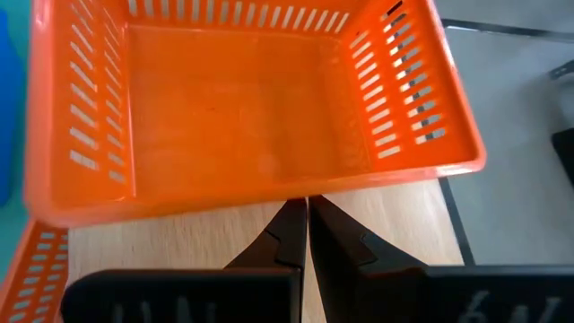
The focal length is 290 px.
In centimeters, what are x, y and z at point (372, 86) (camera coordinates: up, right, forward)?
(4.5, 5.3, 17.8)

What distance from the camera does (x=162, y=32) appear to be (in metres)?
0.162

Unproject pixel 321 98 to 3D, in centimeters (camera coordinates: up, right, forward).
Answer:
(3.9, 2.2, 18.2)

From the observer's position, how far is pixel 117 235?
0.393 ft

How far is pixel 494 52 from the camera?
74.87 inches

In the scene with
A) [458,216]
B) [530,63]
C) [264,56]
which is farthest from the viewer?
[530,63]

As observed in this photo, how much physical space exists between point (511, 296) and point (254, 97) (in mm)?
149

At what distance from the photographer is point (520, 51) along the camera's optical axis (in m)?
2.001

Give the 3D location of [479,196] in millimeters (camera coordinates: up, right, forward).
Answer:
(-187, 1009, 1522)

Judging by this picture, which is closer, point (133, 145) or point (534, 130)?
point (133, 145)

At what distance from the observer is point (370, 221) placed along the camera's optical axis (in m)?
0.171

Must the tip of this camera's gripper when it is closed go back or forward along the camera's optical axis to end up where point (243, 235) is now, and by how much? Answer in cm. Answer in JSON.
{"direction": "forward", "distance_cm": 3.0}

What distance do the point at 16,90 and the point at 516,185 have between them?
81.33 inches

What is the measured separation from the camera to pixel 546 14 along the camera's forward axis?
2.179 meters

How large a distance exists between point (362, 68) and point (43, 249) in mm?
238

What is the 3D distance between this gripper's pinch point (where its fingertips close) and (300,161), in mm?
60

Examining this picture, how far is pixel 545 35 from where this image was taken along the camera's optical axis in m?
2.135

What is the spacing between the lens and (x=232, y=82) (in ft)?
0.547

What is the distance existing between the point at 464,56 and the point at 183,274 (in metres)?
2.172

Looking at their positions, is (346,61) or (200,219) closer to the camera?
(200,219)

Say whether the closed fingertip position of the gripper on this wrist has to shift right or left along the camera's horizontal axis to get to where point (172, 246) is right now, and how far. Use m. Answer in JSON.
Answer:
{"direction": "left", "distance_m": 0.059}

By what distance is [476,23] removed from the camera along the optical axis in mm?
1893

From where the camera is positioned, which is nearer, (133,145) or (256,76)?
(133,145)

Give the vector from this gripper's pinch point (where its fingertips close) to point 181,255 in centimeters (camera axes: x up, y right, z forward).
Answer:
(-2.2, -5.5, 1.7)

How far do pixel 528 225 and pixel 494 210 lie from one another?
0.798ft

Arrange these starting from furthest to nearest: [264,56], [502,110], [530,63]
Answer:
[530,63], [502,110], [264,56]

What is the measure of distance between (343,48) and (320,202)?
135 mm
